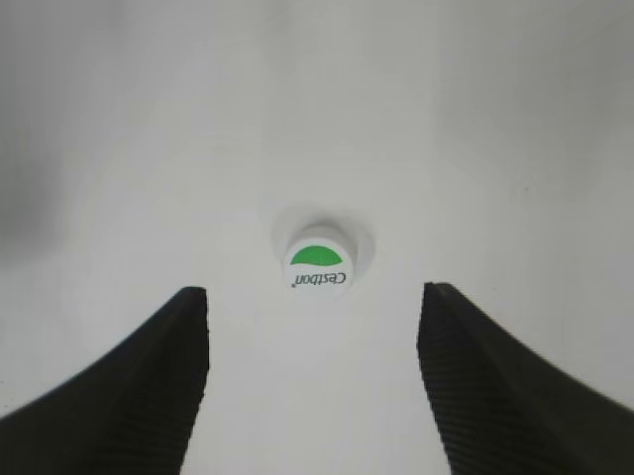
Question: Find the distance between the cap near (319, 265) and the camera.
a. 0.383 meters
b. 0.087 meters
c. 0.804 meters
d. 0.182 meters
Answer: d

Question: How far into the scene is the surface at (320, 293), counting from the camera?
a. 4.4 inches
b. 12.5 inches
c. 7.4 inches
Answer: c

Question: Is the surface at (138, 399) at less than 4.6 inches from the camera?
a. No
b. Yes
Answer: b

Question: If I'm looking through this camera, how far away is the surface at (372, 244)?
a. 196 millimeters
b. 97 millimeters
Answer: a

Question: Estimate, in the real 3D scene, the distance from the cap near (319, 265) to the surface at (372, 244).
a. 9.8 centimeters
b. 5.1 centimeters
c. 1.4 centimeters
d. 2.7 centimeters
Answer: d

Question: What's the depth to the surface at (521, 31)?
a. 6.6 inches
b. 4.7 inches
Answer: a

